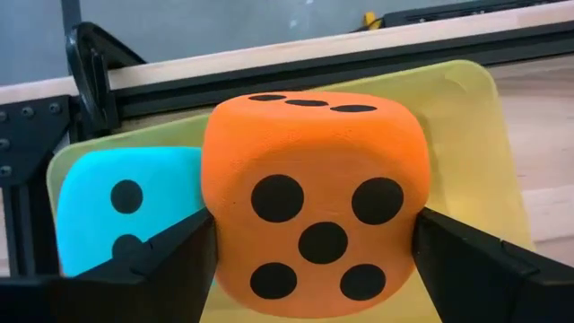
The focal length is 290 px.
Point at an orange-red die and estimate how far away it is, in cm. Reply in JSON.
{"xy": [316, 175], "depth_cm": 8.9}
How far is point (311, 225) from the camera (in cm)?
9.3
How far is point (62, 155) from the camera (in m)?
0.16
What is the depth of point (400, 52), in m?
0.20
